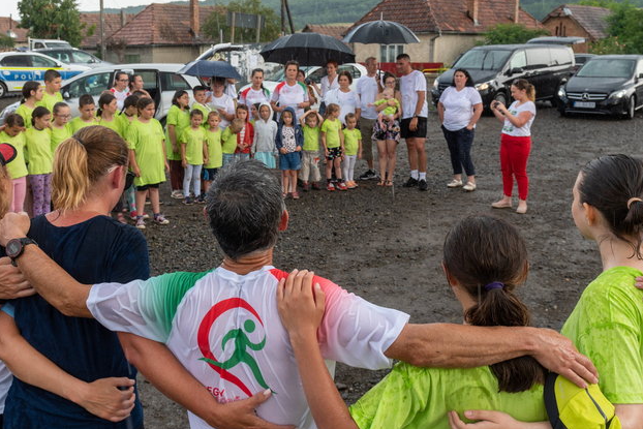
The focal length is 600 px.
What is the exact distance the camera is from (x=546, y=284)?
19.8 ft

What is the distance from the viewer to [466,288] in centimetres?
175

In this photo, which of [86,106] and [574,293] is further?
[86,106]

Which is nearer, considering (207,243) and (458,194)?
(207,243)

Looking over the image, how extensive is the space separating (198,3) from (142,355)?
4368 cm

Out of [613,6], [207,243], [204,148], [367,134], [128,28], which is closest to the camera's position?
[207,243]

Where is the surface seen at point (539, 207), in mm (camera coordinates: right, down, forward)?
(3033, -122, 8720)

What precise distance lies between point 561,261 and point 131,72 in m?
9.49

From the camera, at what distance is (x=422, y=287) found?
234 inches

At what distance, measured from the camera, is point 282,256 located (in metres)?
6.73

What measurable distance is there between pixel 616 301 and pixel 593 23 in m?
58.2

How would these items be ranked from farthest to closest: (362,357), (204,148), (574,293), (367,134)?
(367,134) > (204,148) > (574,293) > (362,357)

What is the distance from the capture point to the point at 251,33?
132 feet

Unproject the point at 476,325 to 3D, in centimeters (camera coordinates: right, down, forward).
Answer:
(41, 30, 170)

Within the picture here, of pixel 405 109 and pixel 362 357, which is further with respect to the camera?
pixel 405 109

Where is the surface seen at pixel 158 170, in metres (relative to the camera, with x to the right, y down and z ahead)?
(-2.14, -0.58, 7.65)

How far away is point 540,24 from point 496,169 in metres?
46.8

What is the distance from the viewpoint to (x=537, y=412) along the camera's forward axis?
1696 millimetres

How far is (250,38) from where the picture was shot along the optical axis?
1580 inches

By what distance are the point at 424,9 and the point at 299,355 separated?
3565 cm

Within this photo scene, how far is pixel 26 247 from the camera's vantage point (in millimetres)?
1794

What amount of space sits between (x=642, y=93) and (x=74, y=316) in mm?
18820

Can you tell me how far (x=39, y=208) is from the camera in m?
7.33
